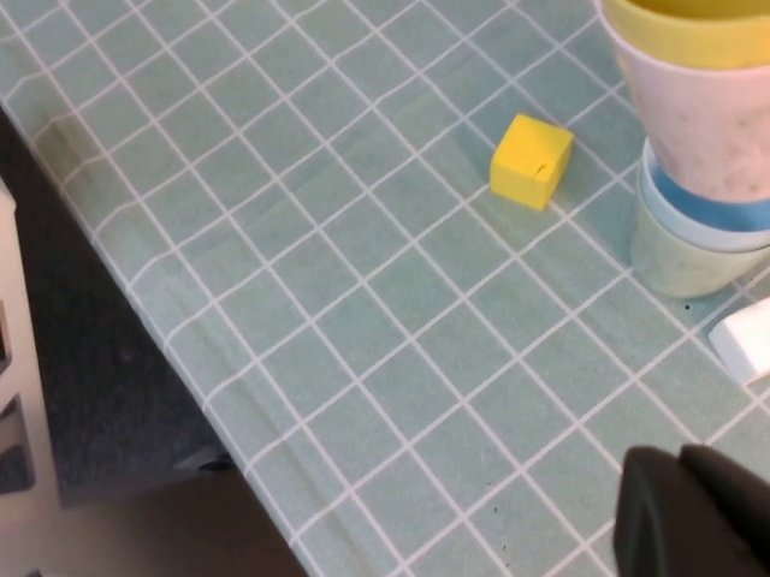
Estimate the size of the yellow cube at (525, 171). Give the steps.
Physical span ≈ 4.9 cm
Edge pixels: (515, 199), (544, 123)
Span in the image = √((544 - 515)² + (199 - 123)²) = 81 px
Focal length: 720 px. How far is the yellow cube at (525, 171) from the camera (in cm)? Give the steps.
Depth = focal length × physical span / span in the image = 720 × 4.9 / 81 = 43.6 cm
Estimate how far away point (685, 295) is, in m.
0.413
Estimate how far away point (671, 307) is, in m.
0.428
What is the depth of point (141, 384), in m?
1.308
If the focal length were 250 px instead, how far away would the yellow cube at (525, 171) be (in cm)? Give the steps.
Depth = focal length × physical span / span in the image = 250 × 4.9 / 81 = 15.1 cm
